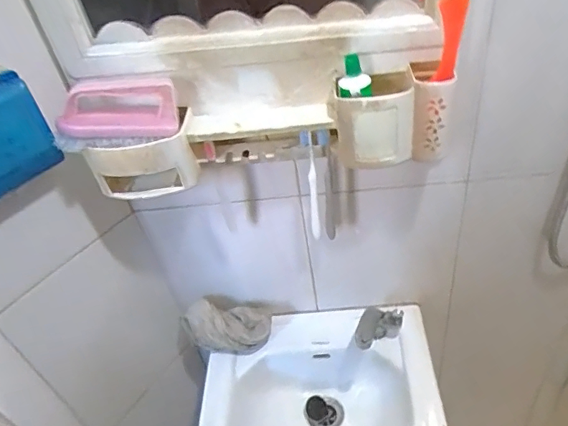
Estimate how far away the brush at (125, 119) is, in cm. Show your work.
Edges: (55, 122), (177, 107)
True size parallel to the image plane: about 14.3 cm
Size in pixels = sqrt((177 - 55)^2 + (122 - 107)^2) = 123 px
Focal length: about 470 px
Depth = focal length * true size / size in pixels = 470 * 14.3 / 123 = 54.6 cm
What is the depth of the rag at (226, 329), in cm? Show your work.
Edges: (181, 320), (270, 333)
True size parallel to the image plane: about 16.2 cm
Size in pixels = sqrt((270 - 181)^2 + (333 - 320)^2) = 90 px
Depth = focal length * true size / size in pixels = 470 * 16.2 / 90 = 84.6 cm
